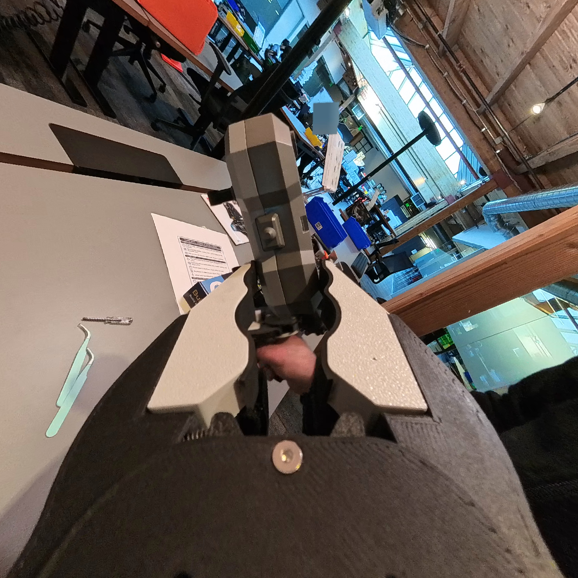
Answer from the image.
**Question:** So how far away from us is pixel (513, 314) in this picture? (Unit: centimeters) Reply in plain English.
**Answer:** The distance from the camera to pixel (513, 314) is 295.0 centimeters.

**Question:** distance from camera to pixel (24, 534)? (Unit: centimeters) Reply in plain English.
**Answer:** Pixel (24, 534) appears at a camera distance of 21.8 centimeters.

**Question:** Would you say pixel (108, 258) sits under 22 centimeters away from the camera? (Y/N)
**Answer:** N.

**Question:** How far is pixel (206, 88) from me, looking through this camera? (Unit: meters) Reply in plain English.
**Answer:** The depth of pixel (206, 88) is 1.799 meters.

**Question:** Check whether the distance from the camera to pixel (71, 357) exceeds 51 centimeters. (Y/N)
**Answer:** N.

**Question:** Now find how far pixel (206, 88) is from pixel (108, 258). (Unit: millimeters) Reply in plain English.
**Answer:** Measured in 3D, the distance from pixel (108, 258) to pixel (206, 88) is 2027 millimeters.

